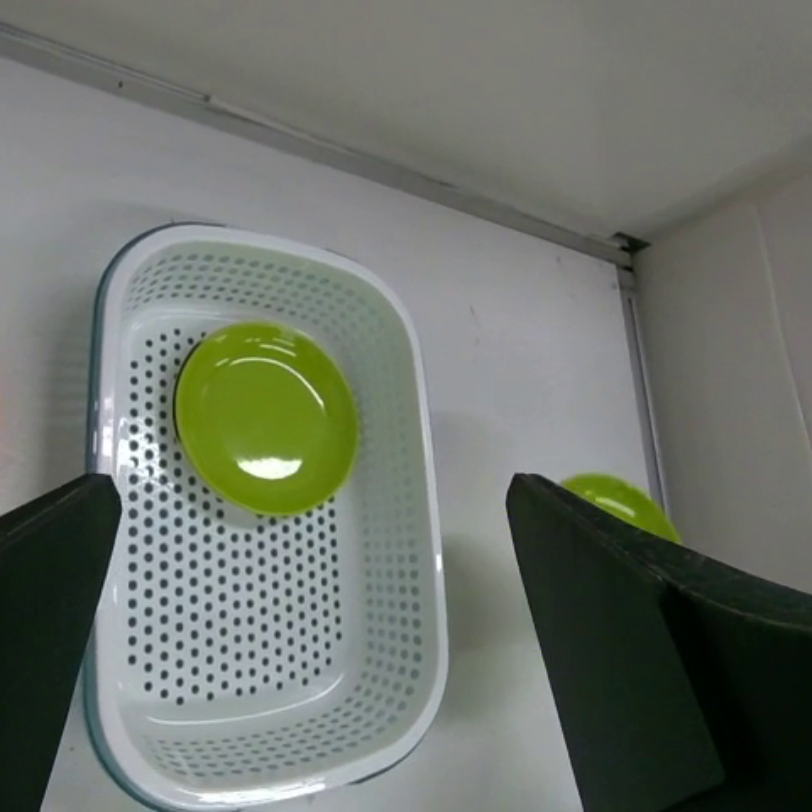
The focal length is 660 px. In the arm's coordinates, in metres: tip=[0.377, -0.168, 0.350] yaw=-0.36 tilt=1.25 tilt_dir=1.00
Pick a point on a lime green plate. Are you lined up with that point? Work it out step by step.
Lime green plate: pixel (266, 415)
Going straight down, the gripper lands at: (51, 575)
Offset right in the picture ≈ 0.137 m
Offset up in the picture ≈ 0.122 m
Picture right, in the arm's axes = (cos(yaw), sin(yaw)) = (cos(-0.36), sin(-0.36)) = (0.936, -0.352)
Picture up, in the arm's axes = (-sin(yaw), cos(yaw)) = (0.352, 0.936)
Move = offset right × picture right + offset up × picture up = 0.137 × (0.936, -0.352) + 0.122 × (0.352, 0.936) = (0.171, 0.066) m
New position = tip + move = (0.377, -0.168) + (0.171, 0.066) = (0.548, -0.102) m
Distance to move = √(0.171² + 0.066²) = 0.183 m
Lined up (within 0.02 m)? 0.183 ≥ 0.02, so no
